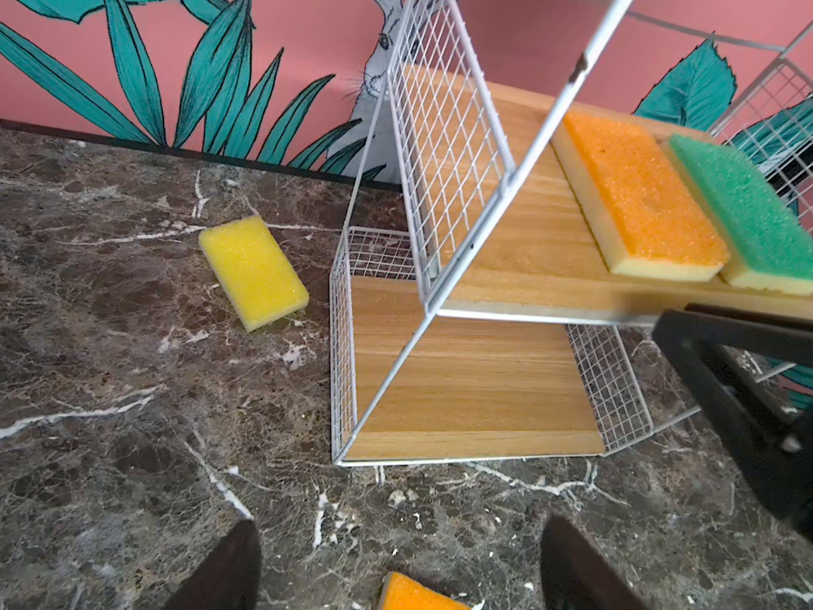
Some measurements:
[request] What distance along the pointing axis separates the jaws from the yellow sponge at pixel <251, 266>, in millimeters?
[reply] 350 millimeters in the pointing direction.
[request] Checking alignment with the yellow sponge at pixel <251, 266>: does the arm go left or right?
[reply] From what I can see, left.
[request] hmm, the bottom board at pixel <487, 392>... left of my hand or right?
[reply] My answer: right.
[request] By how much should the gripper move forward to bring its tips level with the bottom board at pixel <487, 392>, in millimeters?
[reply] Approx. 304 millimeters.
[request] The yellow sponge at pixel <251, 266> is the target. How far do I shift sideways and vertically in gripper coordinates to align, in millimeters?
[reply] Move 153 millimeters to the left and 85 millimeters down.
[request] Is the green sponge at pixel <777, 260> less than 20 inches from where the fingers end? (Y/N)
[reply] Y
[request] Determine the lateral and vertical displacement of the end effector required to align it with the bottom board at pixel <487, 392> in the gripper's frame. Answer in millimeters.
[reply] To center the bottom board at pixel <487, 392> on the tool axis, the gripper moves 96 millimeters to the right and 204 millimeters down.
